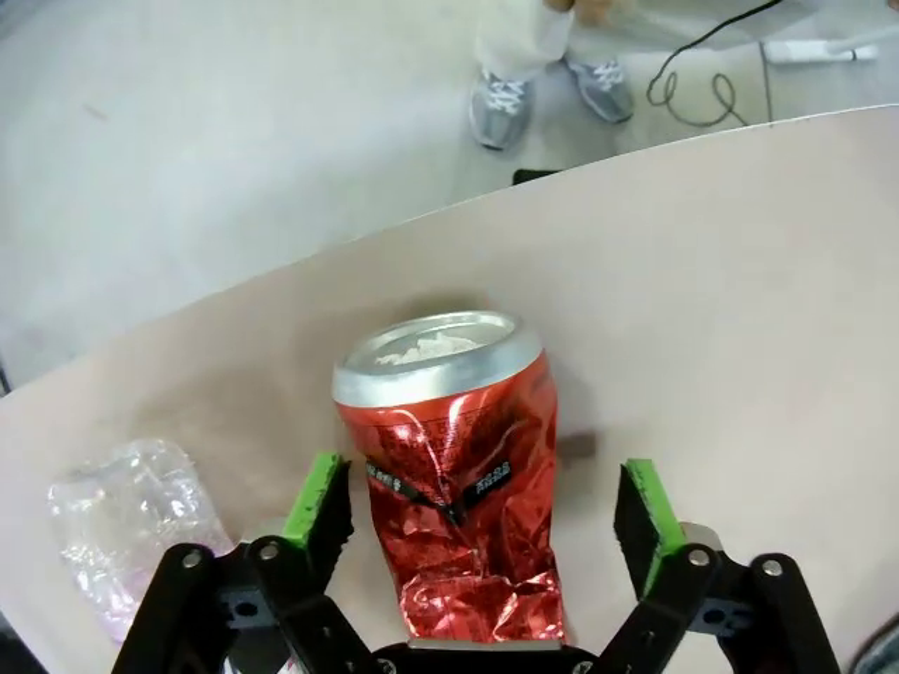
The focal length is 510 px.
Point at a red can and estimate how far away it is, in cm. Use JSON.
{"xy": [450, 420], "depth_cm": 10.5}
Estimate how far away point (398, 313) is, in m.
0.145
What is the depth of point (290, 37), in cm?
74.0
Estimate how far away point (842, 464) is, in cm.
17.0
